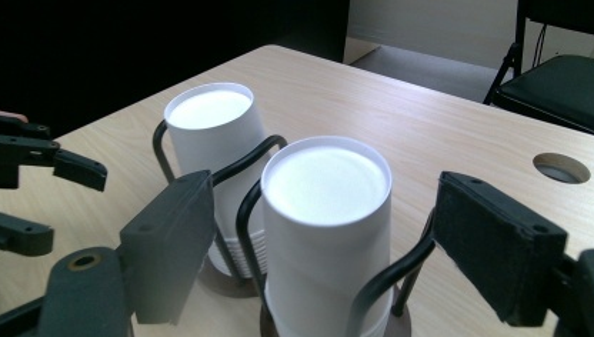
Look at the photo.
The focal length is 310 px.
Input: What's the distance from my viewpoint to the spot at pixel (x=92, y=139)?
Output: 452 mm
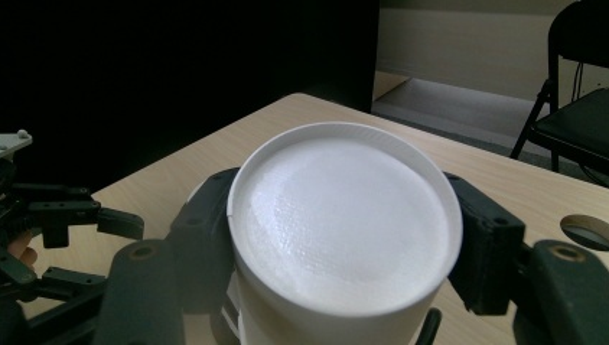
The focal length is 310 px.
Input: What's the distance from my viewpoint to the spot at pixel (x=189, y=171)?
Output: 517 mm
